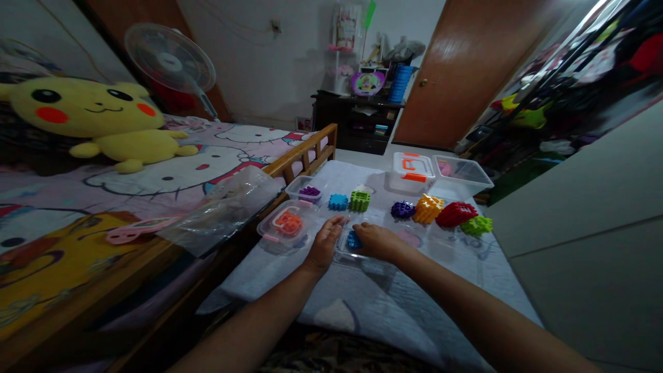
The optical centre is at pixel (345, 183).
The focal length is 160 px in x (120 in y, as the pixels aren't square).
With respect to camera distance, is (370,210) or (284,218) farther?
(370,210)

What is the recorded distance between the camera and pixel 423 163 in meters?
0.605

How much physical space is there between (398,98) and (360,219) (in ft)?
5.839

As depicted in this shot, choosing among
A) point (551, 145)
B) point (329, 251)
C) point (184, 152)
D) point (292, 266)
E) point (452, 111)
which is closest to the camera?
point (329, 251)

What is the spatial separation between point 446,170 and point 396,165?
2.993 ft

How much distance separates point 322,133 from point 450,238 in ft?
2.618

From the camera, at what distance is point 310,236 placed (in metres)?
0.415

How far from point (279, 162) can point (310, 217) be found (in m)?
0.274

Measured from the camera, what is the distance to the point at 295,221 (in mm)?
384

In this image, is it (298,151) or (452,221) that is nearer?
(452,221)

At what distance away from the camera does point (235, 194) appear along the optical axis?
0.408 meters

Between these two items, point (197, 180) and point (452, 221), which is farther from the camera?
point (197, 180)

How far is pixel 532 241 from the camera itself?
823 millimetres

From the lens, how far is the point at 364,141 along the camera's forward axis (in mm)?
1868

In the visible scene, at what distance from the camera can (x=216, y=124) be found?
1185 millimetres

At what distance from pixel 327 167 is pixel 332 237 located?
462 millimetres

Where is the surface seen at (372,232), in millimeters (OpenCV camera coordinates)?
(55, 131, 324)

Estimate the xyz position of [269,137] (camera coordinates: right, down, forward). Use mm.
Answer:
(-497, -411, 1062)

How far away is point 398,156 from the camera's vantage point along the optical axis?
2.029 feet

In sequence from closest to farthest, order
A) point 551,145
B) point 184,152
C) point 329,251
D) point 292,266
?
point 329,251 < point 292,266 < point 184,152 < point 551,145

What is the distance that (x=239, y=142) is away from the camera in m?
0.986

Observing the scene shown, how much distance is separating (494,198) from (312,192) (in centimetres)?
160.6

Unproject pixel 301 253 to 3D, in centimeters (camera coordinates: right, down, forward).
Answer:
(-10.2, 21.4, 37.5)
